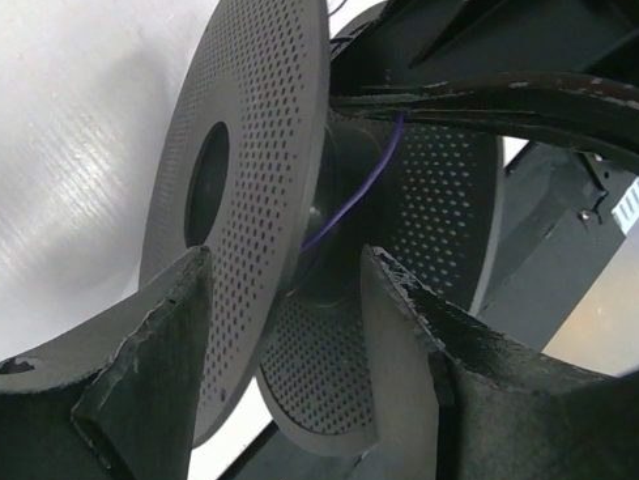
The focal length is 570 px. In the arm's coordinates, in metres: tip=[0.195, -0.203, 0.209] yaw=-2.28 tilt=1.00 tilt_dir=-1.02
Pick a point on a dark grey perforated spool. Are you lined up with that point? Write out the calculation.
Dark grey perforated spool: at (255, 80)
Going straight down, the gripper lands at: (290, 261)
Error right in the image ≈ 0.002 m
Error up in the image ≈ 0.056 m
Image right, in the arm's axes = (cos(yaw), sin(yaw)) = (cos(-2.28), sin(-2.28)) = (-0.651, -0.759)
Image up, in the arm's axes = (-sin(yaw), cos(yaw)) = (0.759, -0.651)
Move = error right · image right + error up · image up = 0.002 · (-0.651, -0.759) + 0.056 · (0.759, -0.651) = (0.041, -0.038) m
Target = tip + move = (0.195, -0.203) + (0.041, -0.038) = (0.236, -0.241) m
Length of the move = √(0.041² + (-0.038)²) = 0.056 m
Lined up (within 0.02 m)? 0.056 ≥ 0.02, so no
